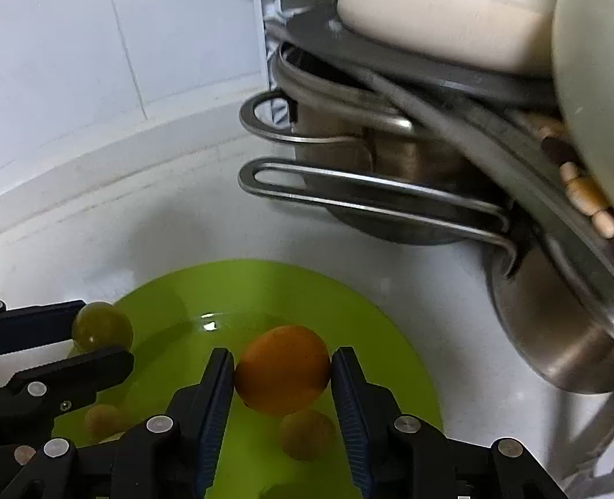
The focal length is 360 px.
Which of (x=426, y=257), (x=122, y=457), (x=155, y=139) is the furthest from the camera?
(x=155, y=139)

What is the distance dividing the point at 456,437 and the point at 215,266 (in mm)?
179

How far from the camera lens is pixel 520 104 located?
0.136m

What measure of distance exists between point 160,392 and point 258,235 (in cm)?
13.5

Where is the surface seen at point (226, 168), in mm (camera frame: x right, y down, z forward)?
(-75, -77, 323)

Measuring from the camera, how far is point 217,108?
1.049ft

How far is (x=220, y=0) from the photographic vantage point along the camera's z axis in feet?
0.834

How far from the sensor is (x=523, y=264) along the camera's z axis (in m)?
0.178

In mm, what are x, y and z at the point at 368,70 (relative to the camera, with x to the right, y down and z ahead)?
(34, -94, 168)

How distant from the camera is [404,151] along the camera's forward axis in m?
0.193

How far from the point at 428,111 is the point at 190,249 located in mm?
192

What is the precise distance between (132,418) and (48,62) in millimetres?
294

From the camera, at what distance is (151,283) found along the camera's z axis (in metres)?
0.211

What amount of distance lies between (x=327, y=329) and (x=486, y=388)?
106 millimetres

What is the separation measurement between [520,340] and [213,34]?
1.137ft

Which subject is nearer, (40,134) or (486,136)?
(486,136)

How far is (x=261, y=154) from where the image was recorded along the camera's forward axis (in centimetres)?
33.5

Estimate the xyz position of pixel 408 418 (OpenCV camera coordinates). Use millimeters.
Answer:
(25, 41, 78)

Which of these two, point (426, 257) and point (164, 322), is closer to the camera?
point (164, 322)

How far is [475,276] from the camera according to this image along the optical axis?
0.779ft

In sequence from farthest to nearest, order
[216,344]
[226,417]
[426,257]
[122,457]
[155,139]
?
[155,139]
[426,257]
[216,344]
[226,417]
[122,457]

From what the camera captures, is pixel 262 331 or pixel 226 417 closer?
pixel 226 417

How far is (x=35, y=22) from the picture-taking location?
0.185 metres
